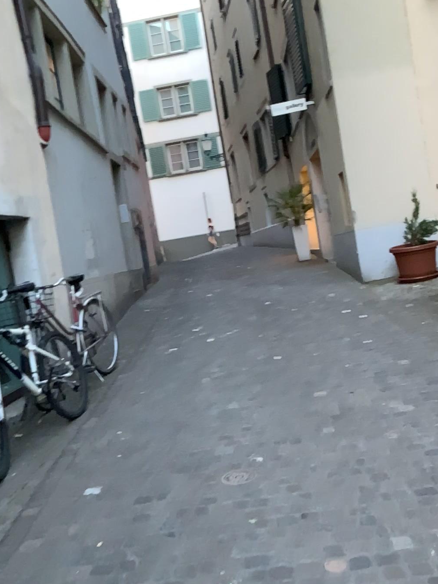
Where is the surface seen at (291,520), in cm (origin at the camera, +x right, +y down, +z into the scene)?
(31, 97, 297)

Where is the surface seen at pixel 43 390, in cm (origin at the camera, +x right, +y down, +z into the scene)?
(-121, 68, 482)

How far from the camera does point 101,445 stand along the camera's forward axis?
14.1 feet

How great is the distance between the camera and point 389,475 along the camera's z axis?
10.7 feet

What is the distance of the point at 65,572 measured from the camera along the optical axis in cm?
283

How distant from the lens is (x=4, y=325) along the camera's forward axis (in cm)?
432

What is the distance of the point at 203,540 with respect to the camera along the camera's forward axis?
2917 millimetres

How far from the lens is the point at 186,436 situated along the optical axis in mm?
4259

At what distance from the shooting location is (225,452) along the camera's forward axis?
12.7ft

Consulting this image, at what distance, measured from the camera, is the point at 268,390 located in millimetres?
4951

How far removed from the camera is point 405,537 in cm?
271
